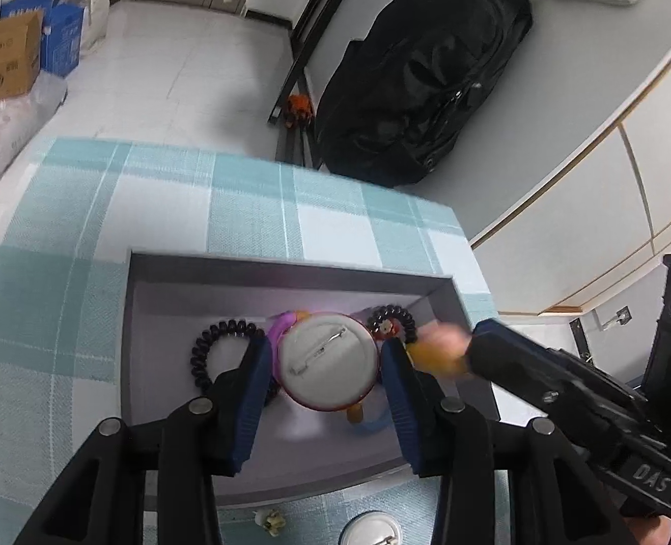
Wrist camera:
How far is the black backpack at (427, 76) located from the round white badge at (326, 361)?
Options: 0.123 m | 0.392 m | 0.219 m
0.392 m
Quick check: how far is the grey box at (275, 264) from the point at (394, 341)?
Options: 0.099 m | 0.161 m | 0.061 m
0.061 m
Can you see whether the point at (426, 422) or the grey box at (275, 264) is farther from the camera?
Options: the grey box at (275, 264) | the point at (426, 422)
the grey box at (275, 264)
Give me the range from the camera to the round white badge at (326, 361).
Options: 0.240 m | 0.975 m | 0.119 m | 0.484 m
0.119 m
